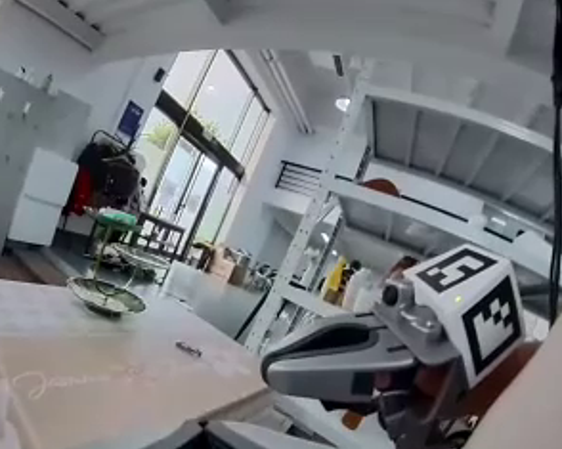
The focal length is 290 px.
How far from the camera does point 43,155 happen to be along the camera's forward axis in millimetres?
2342

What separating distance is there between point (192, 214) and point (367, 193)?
5.34m

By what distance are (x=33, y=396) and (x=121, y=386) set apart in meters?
0.17

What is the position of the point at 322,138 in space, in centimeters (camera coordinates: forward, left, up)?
(747.9, -105.0, 214.8)

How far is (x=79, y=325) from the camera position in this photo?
0.53 m

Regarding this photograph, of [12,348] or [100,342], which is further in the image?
[100,342]

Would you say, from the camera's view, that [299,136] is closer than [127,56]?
No

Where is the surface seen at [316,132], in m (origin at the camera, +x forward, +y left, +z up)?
(7.569, -0.926, 2.323)

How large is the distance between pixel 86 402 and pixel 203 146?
5612mm

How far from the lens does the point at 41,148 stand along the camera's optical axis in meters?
2.34

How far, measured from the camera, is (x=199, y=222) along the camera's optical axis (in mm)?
6053

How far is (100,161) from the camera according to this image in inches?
116.84

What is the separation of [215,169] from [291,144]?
244.0 centimetres

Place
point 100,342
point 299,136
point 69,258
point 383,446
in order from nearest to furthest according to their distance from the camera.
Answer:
1. point 100,342
2. point 383,446
3. point 69,258
4. point 299,136

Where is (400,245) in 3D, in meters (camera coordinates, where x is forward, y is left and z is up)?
(1.532, -0.625, -0.096)

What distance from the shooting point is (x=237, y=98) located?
19.985 feet

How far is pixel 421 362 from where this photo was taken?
0.582 feet

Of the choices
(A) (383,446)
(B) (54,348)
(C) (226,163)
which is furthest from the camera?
(C) (226,163)

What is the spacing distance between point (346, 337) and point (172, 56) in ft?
16.12

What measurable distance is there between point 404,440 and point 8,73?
3433mm

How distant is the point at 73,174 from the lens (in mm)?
2659

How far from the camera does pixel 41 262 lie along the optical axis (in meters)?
2.22
